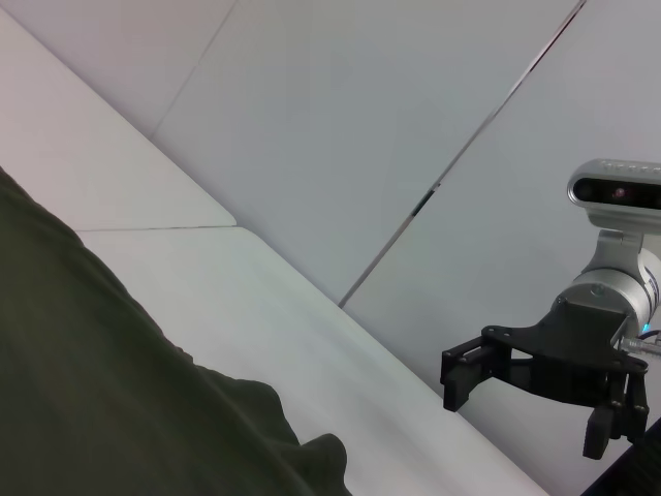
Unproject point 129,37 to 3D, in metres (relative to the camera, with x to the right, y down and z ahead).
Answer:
(-0.266, -0.294, 0.873)

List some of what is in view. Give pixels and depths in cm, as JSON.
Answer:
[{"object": "shirt", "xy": [84, 362], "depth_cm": 40.1}]

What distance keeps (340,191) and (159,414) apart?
0.46 metres

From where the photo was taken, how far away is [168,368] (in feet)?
1.42

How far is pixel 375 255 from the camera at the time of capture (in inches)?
31.47

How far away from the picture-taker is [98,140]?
0.75 m

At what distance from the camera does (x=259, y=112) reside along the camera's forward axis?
0.83 m

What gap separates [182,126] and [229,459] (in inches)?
22.38

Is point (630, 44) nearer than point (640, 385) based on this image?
No

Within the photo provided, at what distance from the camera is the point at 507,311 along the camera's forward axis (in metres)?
0.76

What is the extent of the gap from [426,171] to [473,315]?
0.610 feet

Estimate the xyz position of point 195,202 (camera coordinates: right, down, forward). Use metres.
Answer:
(-0.161, -0.062, 0.793)

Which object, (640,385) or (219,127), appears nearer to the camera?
(640,385)

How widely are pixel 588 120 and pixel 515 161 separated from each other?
87 millimetres

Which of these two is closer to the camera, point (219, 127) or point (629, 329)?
point (629, 329)

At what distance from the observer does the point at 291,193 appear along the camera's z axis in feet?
2.71

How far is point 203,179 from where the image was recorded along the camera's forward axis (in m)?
0.86

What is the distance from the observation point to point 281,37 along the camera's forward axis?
0.81m
